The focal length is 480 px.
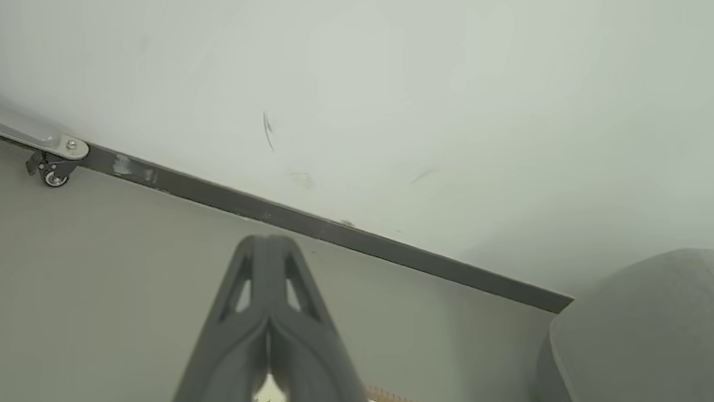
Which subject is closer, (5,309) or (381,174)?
(5,309)

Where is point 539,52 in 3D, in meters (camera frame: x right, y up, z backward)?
(0.232, 0.191, -0.656)

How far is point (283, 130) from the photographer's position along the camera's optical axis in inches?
27.69

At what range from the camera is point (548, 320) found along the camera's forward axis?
0.947m

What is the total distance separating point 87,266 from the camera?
22.94 inches

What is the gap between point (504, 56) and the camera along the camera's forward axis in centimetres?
65.6

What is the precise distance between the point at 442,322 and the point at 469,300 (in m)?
0.097

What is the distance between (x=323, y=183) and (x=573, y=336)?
39.7cm

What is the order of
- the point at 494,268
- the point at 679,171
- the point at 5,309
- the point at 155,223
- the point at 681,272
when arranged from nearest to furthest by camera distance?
the point at 5,309, the point at 681,272, the point at 155,223, the point at 679,171, the point at 494,268

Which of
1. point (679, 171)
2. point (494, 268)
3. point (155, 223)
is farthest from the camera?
point (494, 268)

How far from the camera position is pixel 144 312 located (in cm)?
57.6

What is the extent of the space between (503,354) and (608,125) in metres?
0.379

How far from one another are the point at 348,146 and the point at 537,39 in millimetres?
282

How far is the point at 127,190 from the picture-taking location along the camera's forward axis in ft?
2.331

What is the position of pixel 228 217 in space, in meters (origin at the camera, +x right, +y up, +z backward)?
(-0.207, -0.028, -0.772)

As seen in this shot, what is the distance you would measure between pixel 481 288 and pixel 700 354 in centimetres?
40.4

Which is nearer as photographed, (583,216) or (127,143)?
(127,143)

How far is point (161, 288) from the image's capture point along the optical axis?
2.016ft

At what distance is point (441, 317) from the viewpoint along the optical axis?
2.690ft

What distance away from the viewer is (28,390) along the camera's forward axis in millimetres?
448

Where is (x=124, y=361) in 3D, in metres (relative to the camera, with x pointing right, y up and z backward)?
(-0.261, -0.183, -0.520)

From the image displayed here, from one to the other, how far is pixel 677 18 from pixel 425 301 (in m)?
0.518

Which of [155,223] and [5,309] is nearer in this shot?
[5,309]
